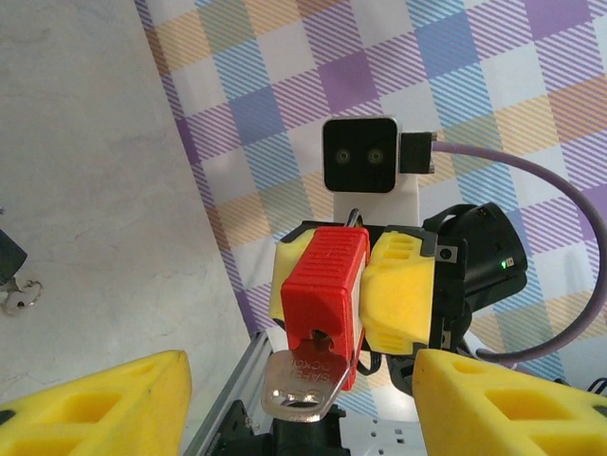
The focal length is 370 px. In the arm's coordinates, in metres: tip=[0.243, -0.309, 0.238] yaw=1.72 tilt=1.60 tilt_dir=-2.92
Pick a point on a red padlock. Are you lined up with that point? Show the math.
Red padlock: at (323, 294)
Spot straight below the gripper: left of the image
Gap right in the image: about -0.007 m, after correcting for the viewing angle (in raw pixels, the point is right of the landing spot)
Gap up in the image: about 0.018 m
Image right, in the arm's axes = (cos(yaw), sin(yaw)) = (cos(1.72), sin(1.72)) = (-0.149, 0.989)
Image up, in the arm's axes = (-sin(yaw), cos(yaw)) = (-0.989, -0.149)
Move = gap right * image right + gap up * image up = -0.007 * (-0.149, 0.989) + 0.018 * (-0.989, -0.149) = (-0.017, -0.010) m
New position = tip + move = (0.243, -0.309) + (-0.017, -0.010) = (0.226, -0.319) m
Distance to move = sqrt((-0.017)^2 + (-0.010)^2) = 0.01972 m
Lined up (within 0.02 m)? 0.01972 < 0.02, so yes
